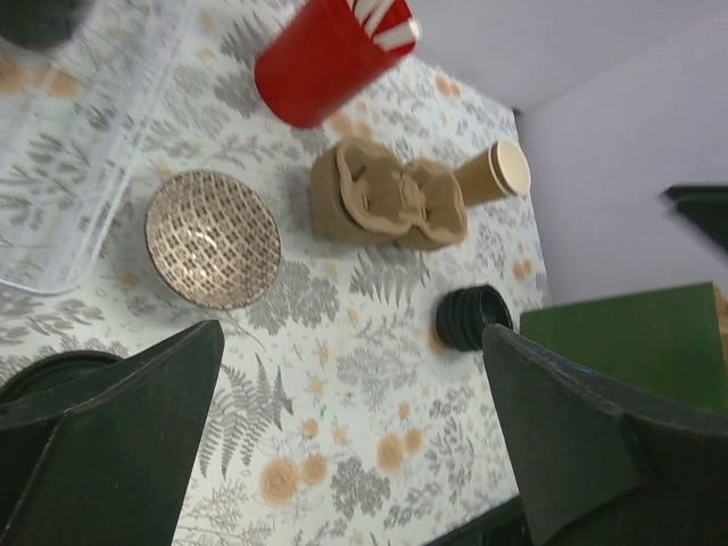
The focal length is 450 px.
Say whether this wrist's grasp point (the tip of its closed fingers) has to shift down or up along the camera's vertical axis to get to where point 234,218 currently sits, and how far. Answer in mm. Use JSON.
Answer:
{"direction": "up", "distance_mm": 71}

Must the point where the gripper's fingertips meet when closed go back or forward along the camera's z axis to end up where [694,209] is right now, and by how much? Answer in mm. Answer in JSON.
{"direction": "forward", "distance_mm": 117}

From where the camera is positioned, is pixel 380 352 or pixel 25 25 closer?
pixel 25 25

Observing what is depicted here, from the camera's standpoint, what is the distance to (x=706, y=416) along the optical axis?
0.239ft

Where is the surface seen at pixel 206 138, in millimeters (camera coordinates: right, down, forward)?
(-149, -139, 445)

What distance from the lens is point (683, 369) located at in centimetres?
55.7

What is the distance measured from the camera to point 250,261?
0.410m

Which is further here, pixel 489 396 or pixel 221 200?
pixel 489 396

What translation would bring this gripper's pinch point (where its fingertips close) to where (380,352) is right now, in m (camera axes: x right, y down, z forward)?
(0.032, 0.072, 0.386)

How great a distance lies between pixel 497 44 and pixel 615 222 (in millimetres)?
390

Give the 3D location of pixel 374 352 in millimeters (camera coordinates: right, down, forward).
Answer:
(23, 89, 529)

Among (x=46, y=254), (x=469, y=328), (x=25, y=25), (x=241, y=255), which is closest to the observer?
(x=25, y=25)

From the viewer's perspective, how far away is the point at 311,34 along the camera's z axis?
1.411ft

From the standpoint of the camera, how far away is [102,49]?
39.5 cm

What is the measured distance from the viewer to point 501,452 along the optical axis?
0.648m

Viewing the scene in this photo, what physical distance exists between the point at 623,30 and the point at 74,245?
0.894 meters

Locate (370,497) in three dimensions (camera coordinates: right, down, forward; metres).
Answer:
(0.016, 0.237, 0.478)

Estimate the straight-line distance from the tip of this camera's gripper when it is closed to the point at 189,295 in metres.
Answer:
0.234

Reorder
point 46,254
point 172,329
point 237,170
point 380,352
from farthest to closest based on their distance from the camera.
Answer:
1. point 380,352
2. point 237,170
3. point 172,329
4. point 46,254

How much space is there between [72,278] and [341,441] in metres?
0.297

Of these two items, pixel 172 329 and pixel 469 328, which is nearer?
pixel 172 329

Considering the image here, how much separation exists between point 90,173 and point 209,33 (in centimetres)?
21.8

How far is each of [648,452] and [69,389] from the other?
0.335 feet

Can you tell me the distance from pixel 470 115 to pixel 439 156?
16.2 centimetres

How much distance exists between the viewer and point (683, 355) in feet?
1.849

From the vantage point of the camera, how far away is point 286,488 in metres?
0.416

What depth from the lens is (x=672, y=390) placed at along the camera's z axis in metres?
0.557
